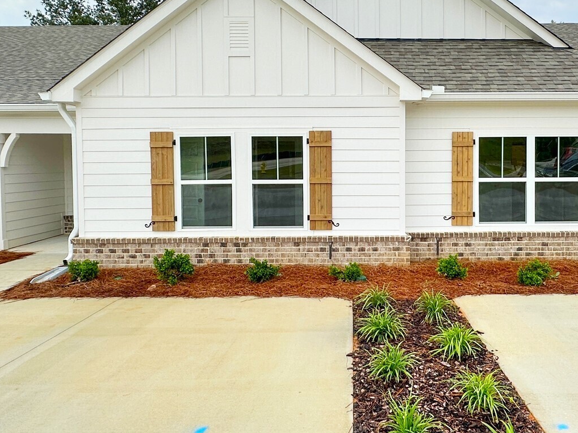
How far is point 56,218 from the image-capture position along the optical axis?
12.4 meters

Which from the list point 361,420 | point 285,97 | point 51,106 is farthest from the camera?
point 51,106

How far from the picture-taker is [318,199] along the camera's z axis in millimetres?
7464

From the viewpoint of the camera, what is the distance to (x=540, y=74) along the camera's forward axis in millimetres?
7350

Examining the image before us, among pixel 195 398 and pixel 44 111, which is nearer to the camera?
pixel 195 398

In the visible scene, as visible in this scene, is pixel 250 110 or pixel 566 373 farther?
pixel 250 110

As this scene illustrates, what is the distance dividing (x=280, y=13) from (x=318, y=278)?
4.19m

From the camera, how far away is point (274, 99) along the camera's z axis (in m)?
7.31

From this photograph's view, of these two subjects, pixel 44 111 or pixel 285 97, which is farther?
pixel 44 111

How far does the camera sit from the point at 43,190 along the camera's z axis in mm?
11872

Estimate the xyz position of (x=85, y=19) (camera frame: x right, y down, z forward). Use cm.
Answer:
(-1283, -1298, 3095)

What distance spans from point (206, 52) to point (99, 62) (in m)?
1.61

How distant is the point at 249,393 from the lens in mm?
3893

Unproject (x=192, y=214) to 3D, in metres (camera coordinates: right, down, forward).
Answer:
(-1.50, -0.09, 7.86)

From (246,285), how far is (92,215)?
3039 mm

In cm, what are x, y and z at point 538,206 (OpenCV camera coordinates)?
(440, -17, 742)

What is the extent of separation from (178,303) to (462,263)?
14.9ft

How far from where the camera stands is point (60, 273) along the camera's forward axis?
7.95 metres

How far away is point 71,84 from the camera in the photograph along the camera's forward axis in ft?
24.7

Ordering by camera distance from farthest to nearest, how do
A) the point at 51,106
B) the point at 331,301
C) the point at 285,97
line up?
the point at 51,106 → the point at 285,97 → the point at 331,301

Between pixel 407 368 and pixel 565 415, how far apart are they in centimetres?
125

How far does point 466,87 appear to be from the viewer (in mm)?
7243

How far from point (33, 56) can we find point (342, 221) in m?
10.1
